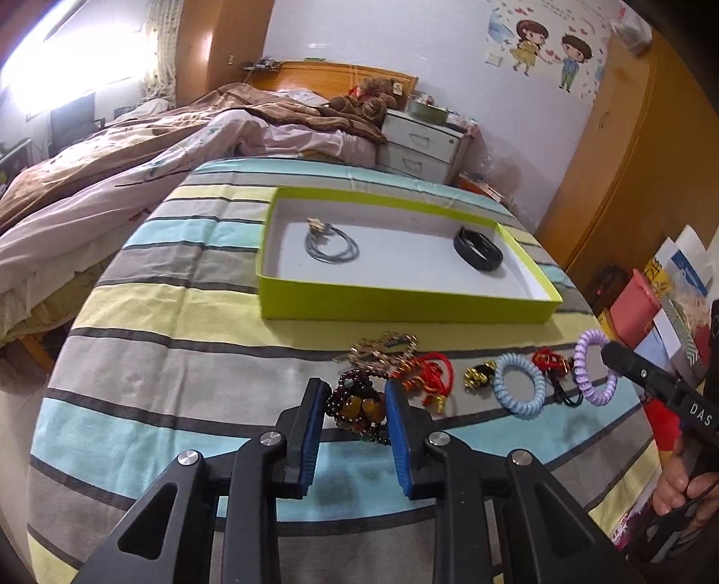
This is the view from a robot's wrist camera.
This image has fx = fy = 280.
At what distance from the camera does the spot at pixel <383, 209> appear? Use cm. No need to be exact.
approximately 29 centimetres
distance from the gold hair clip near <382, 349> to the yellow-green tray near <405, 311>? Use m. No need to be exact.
approximately 0.03 metres
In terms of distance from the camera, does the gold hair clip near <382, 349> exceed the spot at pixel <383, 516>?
yes
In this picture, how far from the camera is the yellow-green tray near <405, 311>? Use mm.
approximately 191 millimetres
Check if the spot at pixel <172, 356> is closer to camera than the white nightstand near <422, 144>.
yes
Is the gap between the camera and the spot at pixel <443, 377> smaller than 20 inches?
yes
